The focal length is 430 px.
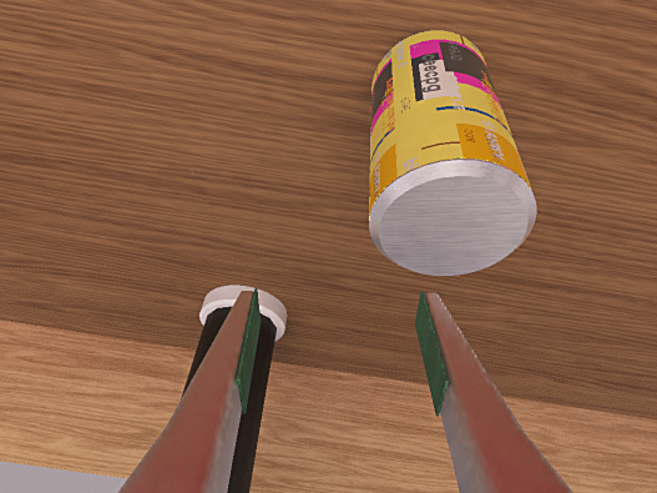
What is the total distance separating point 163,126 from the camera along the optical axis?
292mm

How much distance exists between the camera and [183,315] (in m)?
0.478

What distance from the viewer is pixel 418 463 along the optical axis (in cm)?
60.6

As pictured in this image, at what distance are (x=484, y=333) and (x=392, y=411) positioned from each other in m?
0.257

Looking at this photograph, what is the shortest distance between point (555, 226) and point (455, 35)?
18.0cm

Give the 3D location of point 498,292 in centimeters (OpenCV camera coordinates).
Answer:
(15.7, 4.2, 40.2)

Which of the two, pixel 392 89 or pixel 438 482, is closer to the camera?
pixel 392 89

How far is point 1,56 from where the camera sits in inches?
10.31

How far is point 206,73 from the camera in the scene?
260mm

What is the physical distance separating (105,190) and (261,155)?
14.0 cm

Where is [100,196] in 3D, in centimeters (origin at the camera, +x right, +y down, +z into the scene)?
(-18.8, -4.1, 34.8)

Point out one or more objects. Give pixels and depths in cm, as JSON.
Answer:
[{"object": "can", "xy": [443, 160], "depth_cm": 15.5}]

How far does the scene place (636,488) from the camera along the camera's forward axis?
24.92 inches

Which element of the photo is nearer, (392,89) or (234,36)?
(392,89)

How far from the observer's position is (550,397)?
55.5 centimetres

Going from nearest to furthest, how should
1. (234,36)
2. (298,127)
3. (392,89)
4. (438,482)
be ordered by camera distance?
1. (392,89)
2. (234,36)
3. (298,127)
4. (438,482)

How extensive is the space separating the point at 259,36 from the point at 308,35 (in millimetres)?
28

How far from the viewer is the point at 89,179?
1.096 ft
